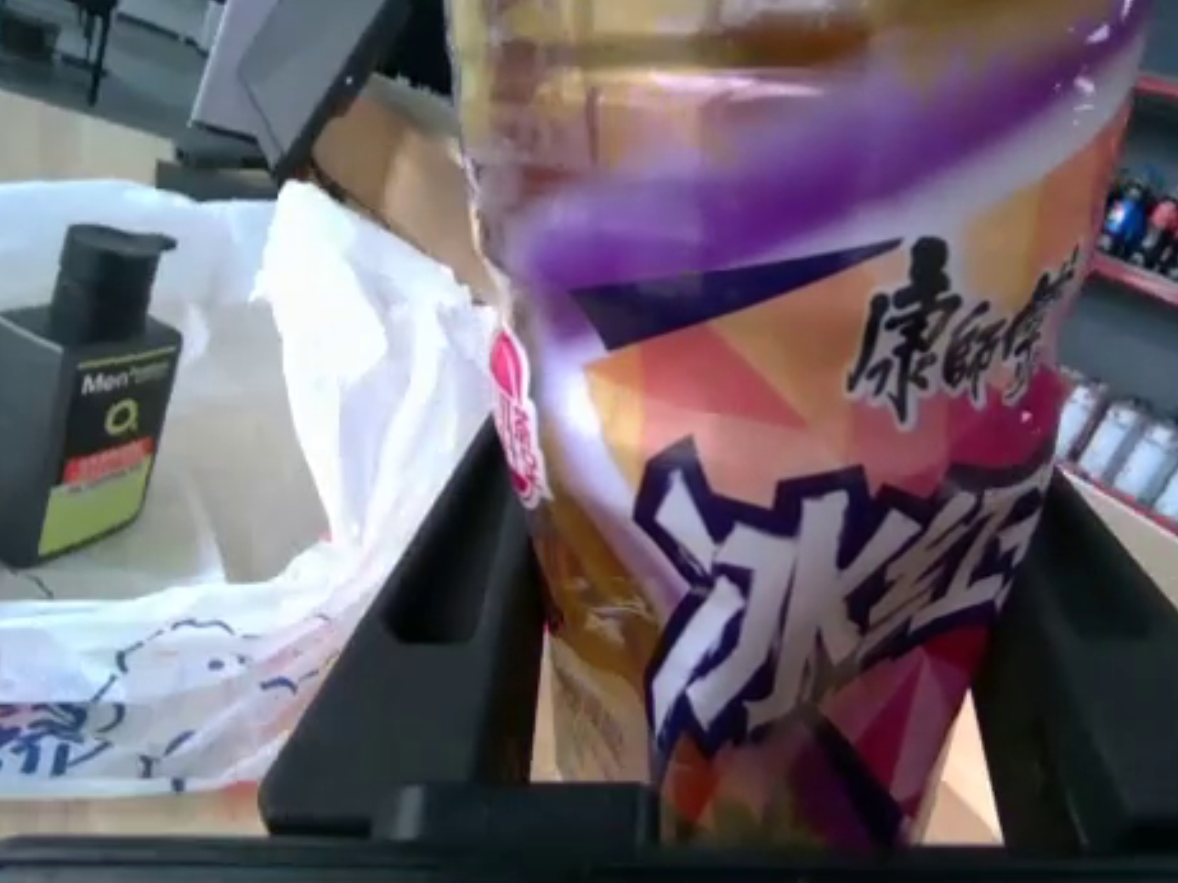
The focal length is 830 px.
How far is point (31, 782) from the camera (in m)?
0.243
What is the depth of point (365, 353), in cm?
26.2
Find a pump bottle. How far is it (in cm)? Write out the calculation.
Location: (62, 399)
Edges: (40, 561), (106, 228)
Apparent size = √((106 - 40)² + (561 - 228)²) = 339 px
True size ≈ 13.4 cm
Depth = focal length · true size / apparent size = 830 · 13.4 / 339 = 32.8 cm
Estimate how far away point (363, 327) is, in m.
0.266
